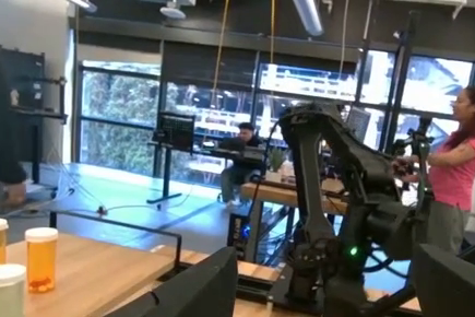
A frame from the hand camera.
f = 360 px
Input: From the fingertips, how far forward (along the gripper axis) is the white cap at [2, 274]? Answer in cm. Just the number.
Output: 12.5
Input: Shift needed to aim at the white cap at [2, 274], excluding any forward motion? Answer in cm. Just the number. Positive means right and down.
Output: (-22.2, +8.3)
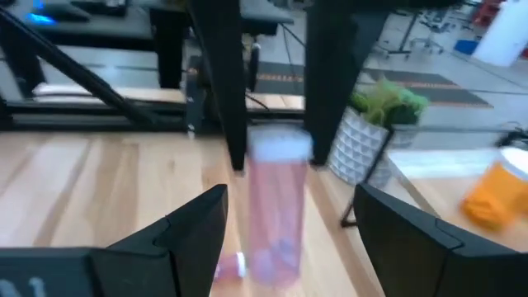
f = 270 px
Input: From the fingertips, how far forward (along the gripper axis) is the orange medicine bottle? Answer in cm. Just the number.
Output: 10.5
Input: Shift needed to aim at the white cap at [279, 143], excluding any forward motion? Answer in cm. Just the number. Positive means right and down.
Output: (-0.7, -2.5)
